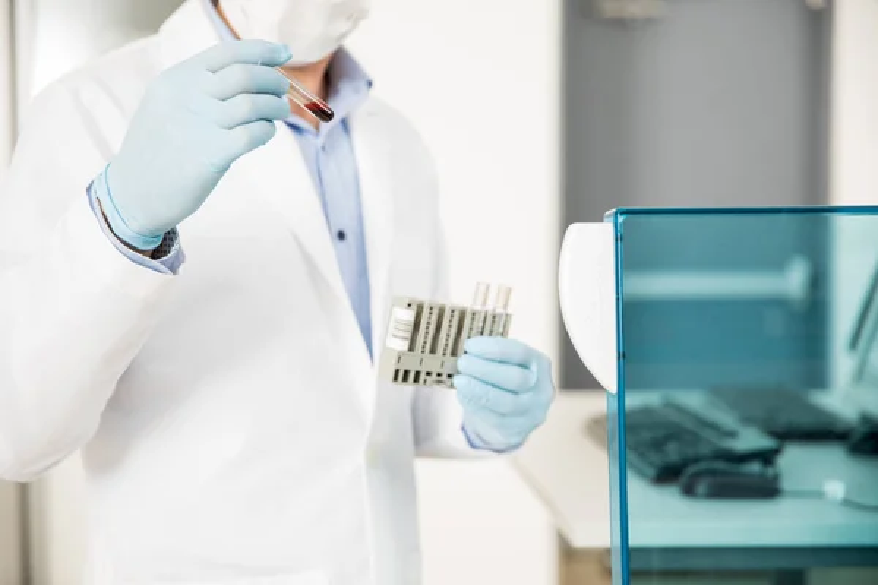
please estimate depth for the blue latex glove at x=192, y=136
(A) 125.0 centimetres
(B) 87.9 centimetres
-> (A)
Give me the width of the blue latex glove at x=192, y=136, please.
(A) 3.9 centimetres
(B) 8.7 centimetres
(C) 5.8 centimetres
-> (B)
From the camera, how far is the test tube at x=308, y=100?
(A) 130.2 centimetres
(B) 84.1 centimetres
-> (A)
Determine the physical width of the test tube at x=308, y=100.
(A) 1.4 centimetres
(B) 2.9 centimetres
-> (A)
